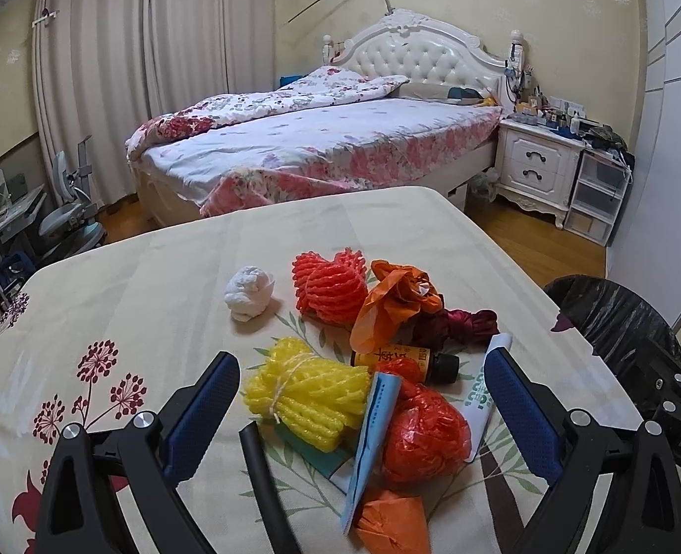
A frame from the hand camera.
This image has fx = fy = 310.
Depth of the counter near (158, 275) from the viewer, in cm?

31.7 cm

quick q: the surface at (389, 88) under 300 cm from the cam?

Yes

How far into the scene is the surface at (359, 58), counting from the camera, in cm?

221.3 cm

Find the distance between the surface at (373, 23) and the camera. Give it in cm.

198.0 cm

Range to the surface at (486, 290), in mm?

258 mm

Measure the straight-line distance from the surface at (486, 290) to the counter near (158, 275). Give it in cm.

35.8 cm

